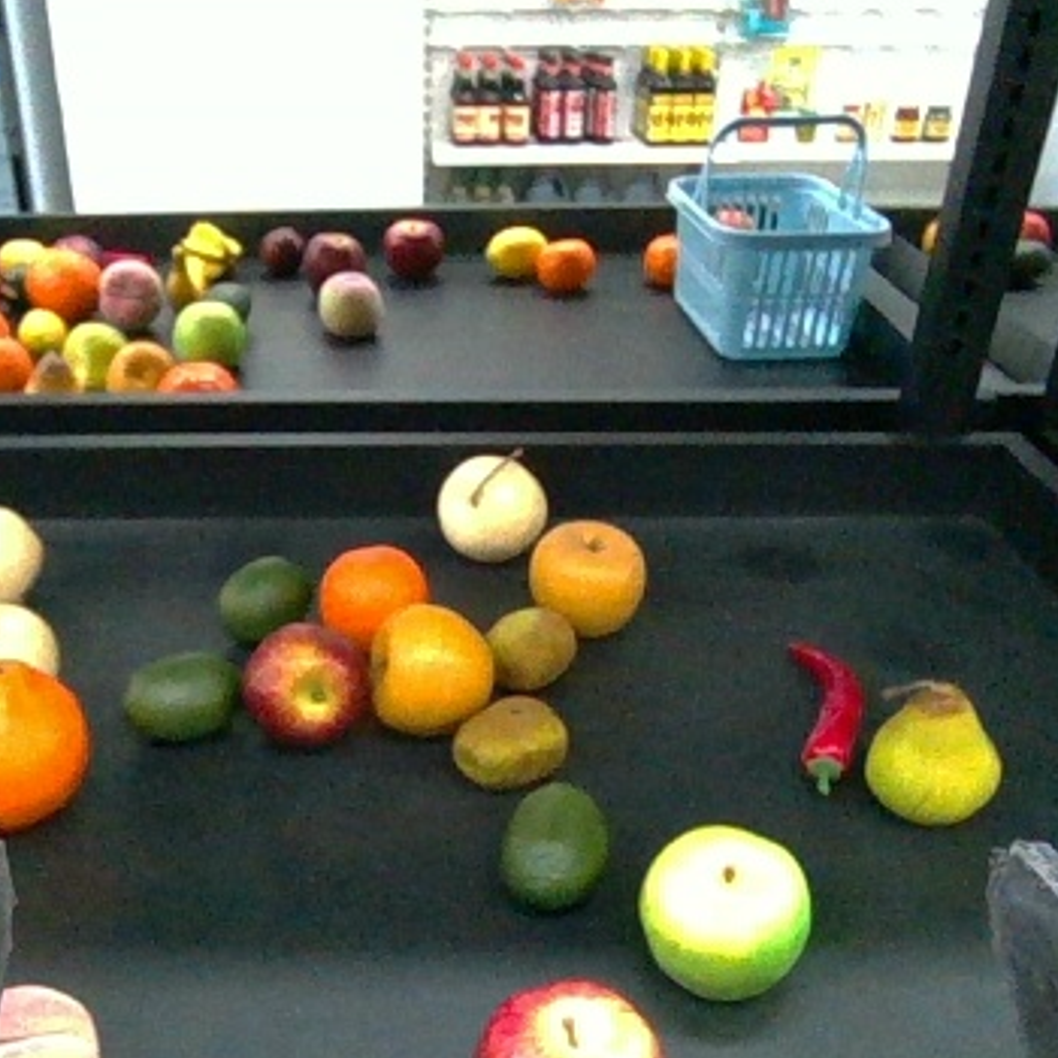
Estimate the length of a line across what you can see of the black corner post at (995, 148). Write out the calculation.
Physical size ≈ 6.4 cm
Endpoints: (961, 139), (1037, 159)
Apparent size = √((1037 - 961)² + (159 - 139)²) = 79 px
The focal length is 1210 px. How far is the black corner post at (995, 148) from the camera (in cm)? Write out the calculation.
Depth = focal length × physical size / apparent size = 1210 × 6.4 / 79 = 98.0 cm
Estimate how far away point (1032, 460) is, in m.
1.020
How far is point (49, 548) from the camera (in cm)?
103.1
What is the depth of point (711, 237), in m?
1.442
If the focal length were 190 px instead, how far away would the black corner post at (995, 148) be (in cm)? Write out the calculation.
Depth = focal length × physical size / apparent size = 190 × 6.4 / 79 = 15.4 cm
